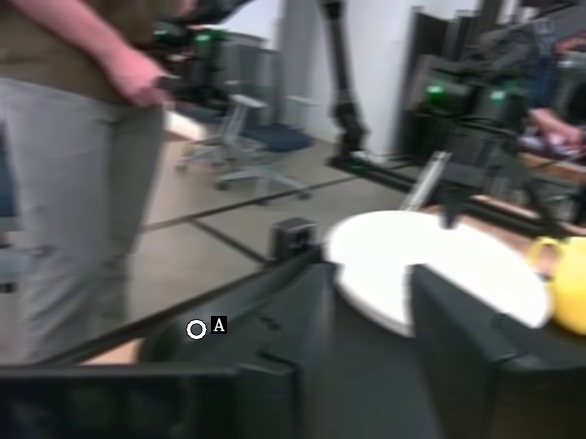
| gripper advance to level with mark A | 186mm |
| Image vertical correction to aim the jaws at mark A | down |
